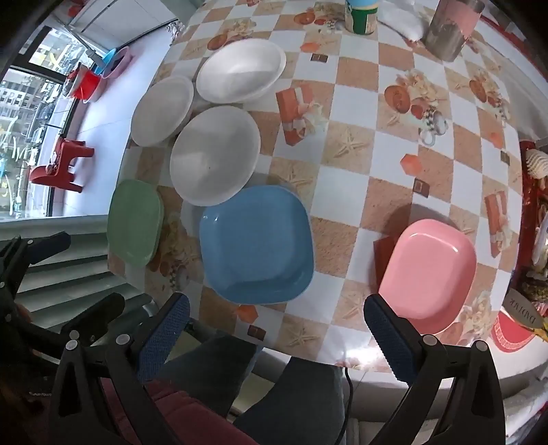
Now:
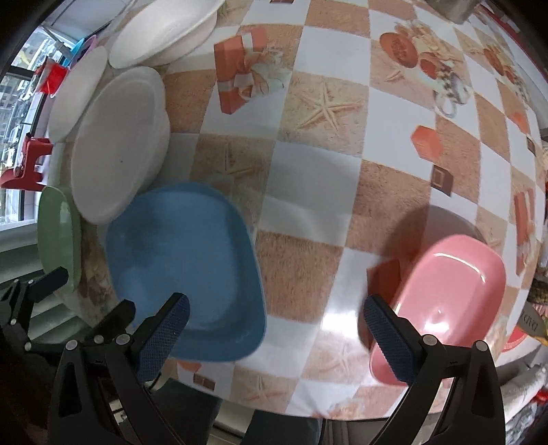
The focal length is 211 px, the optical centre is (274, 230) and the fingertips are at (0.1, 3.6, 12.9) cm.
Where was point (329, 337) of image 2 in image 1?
[351, 289]
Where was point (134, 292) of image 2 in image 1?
[218, 258]
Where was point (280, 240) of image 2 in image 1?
[322, 222]
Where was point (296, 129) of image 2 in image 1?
[332, 158]
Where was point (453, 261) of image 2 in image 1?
[430, 238]
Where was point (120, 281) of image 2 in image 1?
[209, 250]
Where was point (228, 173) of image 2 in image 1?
[291, 182]
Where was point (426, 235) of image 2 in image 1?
[410, 221]
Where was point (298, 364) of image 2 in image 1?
[329, 311]
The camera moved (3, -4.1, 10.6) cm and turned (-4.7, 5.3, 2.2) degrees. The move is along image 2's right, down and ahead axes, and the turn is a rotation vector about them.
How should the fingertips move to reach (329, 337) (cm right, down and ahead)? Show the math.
Match in image 1: (351, 289)
Lens distortion: too large to triangulate
Depth ≈ 15.6 cm
Right of the camera ≈ 4.6 cm
Down from the camera ≈ 8.9 cm
From the fingertips = (right, down, depth) - fingertips = (4.6, 8.9, 15.6) - (0.1, 3.6, 12.9) = (4.5, 5.3, 2.7) cm
Would the fingertips close on that exact spot? no
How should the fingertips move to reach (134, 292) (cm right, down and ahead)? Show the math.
Match in image 1: (218, 258)
Lens distortion: too large to triangulate
Depth ≈ 16.2 cm
Right of the camera ≈ -13.3 cm
Down from the camera ≈ 5.9 cm
From the fingertips = (right, down, depth) - fingertips = (-13.3, 5.9, 16.2) - (0.1, 3.6, 12.9) = (-13.4, 2.3, 3.3) cm
Would the fingertips close on that exact spot? no
